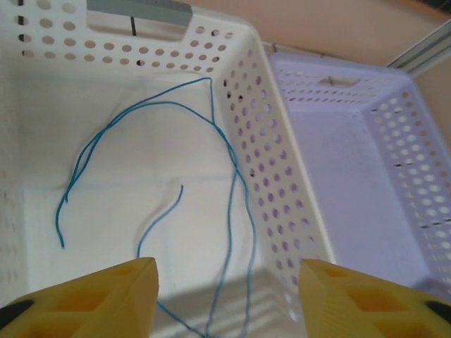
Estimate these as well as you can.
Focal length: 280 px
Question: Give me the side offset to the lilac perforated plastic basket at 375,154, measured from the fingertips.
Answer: About 8.8 inches right, I think.

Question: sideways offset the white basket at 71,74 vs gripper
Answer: 5.4 inches left, approximately.

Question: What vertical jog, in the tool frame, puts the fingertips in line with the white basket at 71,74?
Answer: Shift 1.6 inches up.

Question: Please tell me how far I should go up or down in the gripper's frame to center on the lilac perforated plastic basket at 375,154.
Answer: Move 3.6 inches down.

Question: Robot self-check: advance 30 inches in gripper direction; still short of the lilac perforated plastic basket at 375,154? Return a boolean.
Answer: False

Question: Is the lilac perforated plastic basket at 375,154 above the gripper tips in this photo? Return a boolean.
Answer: True.

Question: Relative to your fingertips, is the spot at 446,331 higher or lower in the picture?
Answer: In the picture, the spot at 446,331 appears lower than the fingertips.

